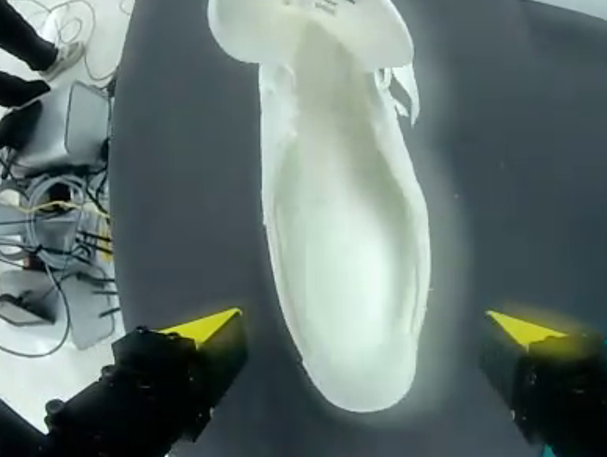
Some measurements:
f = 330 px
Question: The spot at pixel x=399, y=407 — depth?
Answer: 23.8 centimetres

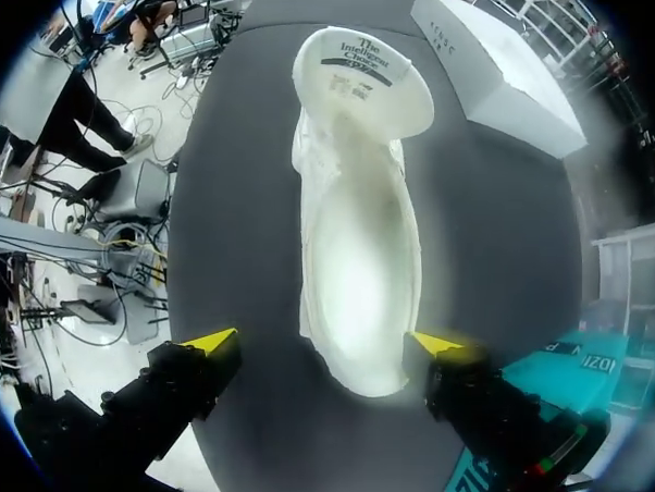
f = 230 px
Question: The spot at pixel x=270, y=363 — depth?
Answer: 20.7 centimetres

